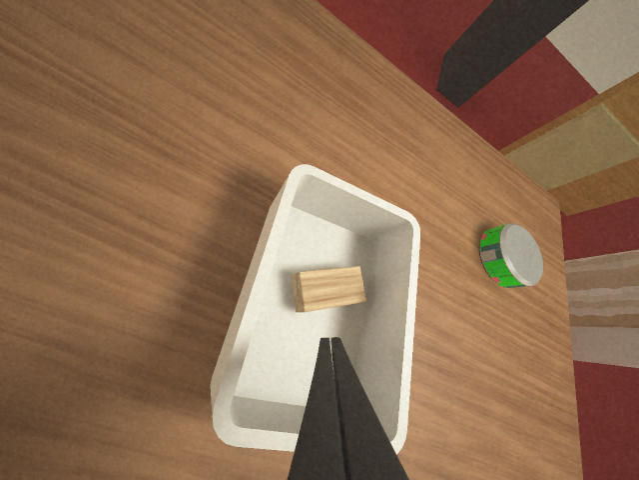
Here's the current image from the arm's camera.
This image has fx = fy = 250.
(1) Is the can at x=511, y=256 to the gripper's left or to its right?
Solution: Right.
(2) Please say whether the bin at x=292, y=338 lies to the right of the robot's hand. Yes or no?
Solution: No.
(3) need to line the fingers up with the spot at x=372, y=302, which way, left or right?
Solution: Right.
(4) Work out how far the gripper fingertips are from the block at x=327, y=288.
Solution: Roughly 71 mm.
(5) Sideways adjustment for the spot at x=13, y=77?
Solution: 224 mm to the left.
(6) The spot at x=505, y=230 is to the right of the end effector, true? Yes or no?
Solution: Yes.
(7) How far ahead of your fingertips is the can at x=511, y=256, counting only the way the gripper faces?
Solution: Roughly 168 mm.
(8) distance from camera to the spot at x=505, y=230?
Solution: Roughly 321 mm.
